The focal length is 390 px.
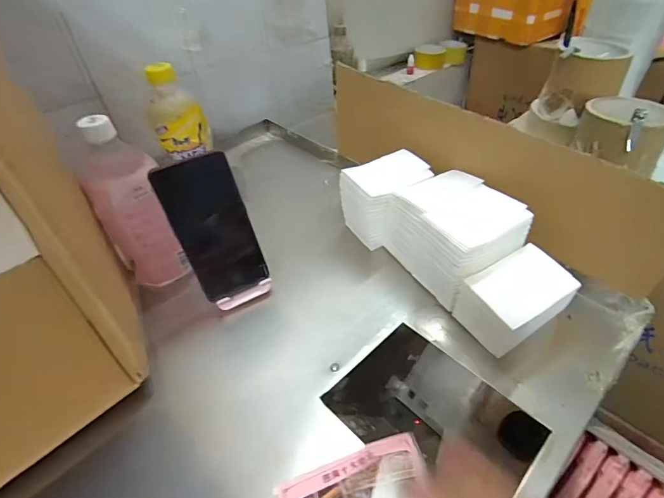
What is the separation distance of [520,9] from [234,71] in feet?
2.472

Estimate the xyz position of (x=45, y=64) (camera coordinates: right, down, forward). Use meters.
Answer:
(-0.370, -0.241, 0.536)

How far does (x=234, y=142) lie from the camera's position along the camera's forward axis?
2.499ft

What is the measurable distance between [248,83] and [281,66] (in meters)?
0.078

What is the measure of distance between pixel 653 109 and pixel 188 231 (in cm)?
56.7

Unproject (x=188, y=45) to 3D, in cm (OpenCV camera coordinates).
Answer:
(-23.0, -33.1, 65.0)

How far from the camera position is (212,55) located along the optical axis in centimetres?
68.4

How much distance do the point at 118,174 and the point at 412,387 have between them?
1.452 ft

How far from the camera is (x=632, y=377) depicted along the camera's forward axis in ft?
1.792

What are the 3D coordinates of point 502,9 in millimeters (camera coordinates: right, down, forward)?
(451, -630, 982)

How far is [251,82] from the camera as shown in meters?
0.744

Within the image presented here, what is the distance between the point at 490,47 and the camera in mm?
1080

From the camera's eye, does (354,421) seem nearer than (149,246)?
Yes

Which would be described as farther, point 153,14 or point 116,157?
point 153,14

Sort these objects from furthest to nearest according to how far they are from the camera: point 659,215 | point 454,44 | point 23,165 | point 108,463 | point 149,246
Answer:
point 454,44 > point 149,246 > point 108,463 > point 659,215 > point 23,165

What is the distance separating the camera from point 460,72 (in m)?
1.169

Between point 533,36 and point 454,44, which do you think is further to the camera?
point 454,44

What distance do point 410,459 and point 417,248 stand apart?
0.220 m

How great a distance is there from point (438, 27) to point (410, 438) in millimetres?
1166

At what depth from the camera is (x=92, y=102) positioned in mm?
590

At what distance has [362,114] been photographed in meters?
0.564

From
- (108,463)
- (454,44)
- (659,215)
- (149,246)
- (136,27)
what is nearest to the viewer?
(659,215)

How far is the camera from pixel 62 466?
37.4 cm
